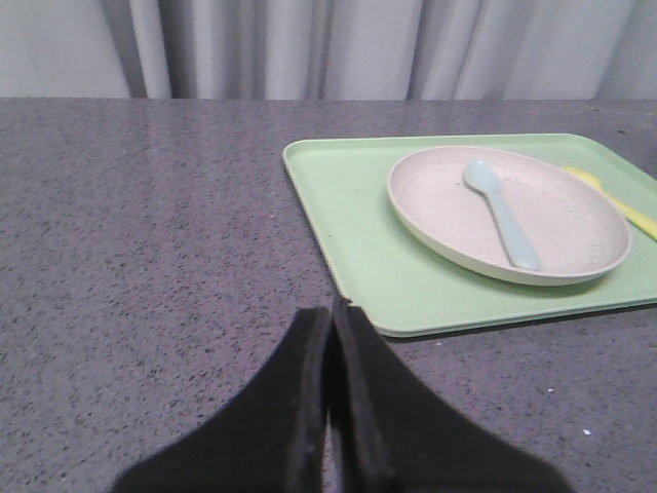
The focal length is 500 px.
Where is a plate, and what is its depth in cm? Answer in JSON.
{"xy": [578, 233], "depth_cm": 43.9}
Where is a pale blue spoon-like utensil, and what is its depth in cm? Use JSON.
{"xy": [479, 177], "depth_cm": 49.3}
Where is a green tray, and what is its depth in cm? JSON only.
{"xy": [412, 292], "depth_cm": 36.3}
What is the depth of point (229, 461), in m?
0.061
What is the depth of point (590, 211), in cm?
45.5
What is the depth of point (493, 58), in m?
0.691
